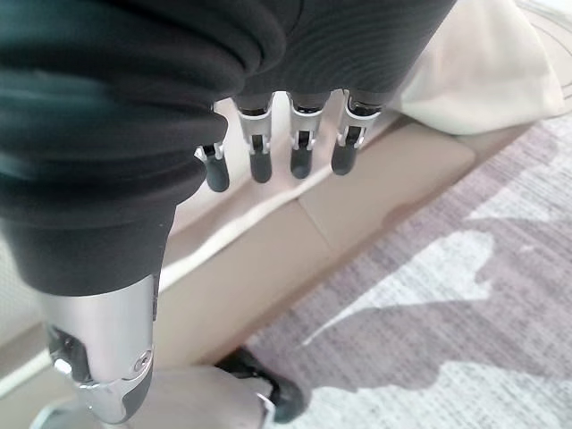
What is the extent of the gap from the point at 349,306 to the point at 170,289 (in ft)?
1.07

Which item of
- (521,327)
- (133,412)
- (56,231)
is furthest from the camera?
(521,327)

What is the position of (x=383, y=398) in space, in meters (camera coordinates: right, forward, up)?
(0.174, 0.436, -0.265)

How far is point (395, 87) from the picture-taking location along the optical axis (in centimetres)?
11.4

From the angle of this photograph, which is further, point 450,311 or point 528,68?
point 450,311

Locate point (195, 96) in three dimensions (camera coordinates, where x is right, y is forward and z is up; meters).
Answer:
(-0.016, 0.059, 0.027)

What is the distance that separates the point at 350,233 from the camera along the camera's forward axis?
12.56 inches

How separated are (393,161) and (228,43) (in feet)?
1.08

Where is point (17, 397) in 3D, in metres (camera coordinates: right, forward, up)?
(-0.233, 0.254, -0.157)

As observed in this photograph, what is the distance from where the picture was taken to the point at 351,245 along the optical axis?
318 millimetres

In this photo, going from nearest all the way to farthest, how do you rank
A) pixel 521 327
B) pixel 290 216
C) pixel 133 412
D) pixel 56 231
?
pixel 56 231, pixel 133 412, pixel 290 216, pixel 521 327

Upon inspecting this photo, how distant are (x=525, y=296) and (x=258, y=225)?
1.645 ft

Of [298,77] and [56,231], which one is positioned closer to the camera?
[56,231]

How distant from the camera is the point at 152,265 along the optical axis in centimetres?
6.5

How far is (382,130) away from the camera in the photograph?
1.163 feet

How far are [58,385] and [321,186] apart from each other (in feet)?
1.08

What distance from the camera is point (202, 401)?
0.20 metres

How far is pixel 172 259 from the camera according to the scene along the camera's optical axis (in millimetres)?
284

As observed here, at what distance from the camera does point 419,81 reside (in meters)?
0.30

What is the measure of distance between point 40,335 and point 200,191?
0.631 ft

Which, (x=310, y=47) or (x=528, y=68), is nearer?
(x=310, y=47)

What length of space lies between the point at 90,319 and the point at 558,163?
0.84 metres

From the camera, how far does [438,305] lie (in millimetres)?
489
